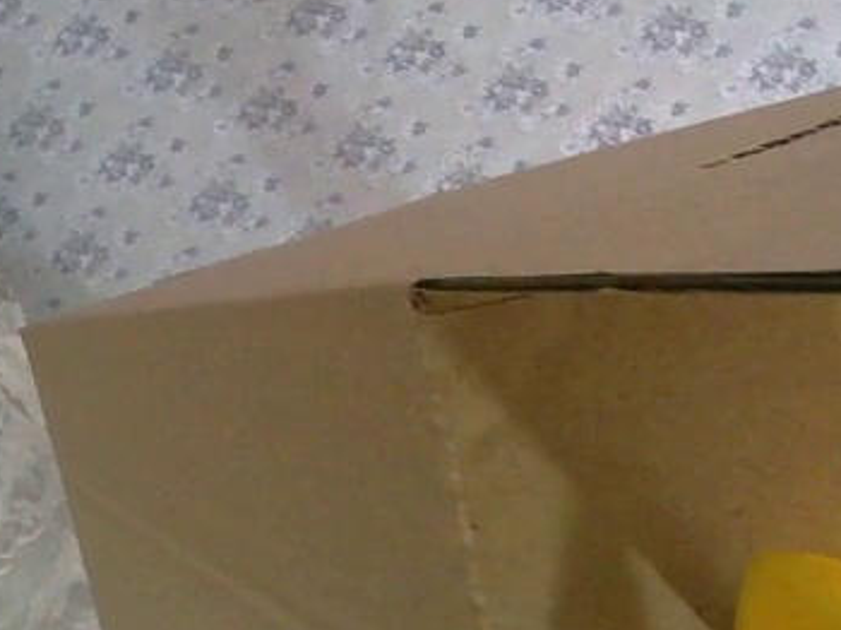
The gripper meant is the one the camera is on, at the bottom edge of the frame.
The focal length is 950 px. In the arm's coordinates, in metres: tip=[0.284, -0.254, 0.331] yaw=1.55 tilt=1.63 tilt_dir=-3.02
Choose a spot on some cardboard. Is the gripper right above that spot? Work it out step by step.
Cardboard: pixel (440, 460)
Where the gripper would land: left of the image
Offset right in the image ≈ 0.006 m
Offset up in the image ≈ 0.031 m
Image right, in the arm's axes = (cos(yaw), sin(yaw)) = (cos(1.55), sin(1.55)) = (0.021, 1.000)
Image up, in the arm's axes = (-sin(yaw), cos(yaw)) = (-1.000, 0.021)
Move = offset right × image right + offset up × image up = 0.006 × (0.021, 1.000) + 0.031 × (-1.000, 0.021) = (-0.031, 0.007) m
Target = tip + move = (0.284, -0.254) + (-0.031, 0.007) = (0.253, -0.247) m
Length of the move = √((-0.031)² + 0.007²) = 0.032 m
Lined up (within 0.02 m)? 0.032 ≥ 0.02, so no
